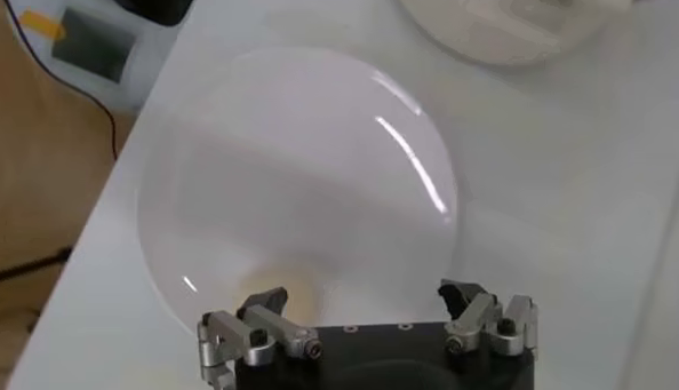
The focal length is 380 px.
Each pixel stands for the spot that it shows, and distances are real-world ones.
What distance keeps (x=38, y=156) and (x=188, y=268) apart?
971mm

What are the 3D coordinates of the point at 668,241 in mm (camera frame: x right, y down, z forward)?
(396, 56, 442)

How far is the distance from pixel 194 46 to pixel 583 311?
20.41 inches

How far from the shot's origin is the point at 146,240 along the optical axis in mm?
359

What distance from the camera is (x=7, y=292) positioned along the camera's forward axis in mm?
1009

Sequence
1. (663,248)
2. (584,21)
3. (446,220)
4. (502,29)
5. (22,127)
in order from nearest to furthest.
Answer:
(584,21) < (502,29) < (446,220) < (663,248) < (22,127)

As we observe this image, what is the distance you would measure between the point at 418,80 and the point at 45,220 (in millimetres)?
1091

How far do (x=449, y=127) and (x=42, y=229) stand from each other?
111.7 centimetres

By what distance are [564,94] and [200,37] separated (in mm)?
418

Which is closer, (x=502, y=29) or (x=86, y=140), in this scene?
(x=502, y=29)

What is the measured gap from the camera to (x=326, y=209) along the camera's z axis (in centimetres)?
39.3

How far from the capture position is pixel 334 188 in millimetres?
395

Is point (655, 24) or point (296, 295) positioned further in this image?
point (655, 24)

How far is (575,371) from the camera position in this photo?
0.413m

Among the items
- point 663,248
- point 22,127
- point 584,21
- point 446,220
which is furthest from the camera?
point 22,127

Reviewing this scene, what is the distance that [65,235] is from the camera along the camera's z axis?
1026 millimetres

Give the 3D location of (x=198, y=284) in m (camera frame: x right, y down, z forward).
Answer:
(-0.138, 0.087, 0.366)

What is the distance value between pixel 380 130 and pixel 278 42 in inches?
5.68

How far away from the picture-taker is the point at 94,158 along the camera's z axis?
1.053 meters

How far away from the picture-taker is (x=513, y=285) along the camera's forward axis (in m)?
0.414

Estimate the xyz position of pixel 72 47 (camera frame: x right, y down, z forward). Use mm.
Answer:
(-596, -329, 850)

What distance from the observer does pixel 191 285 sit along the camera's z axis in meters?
0.364

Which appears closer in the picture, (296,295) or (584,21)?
(584,21)
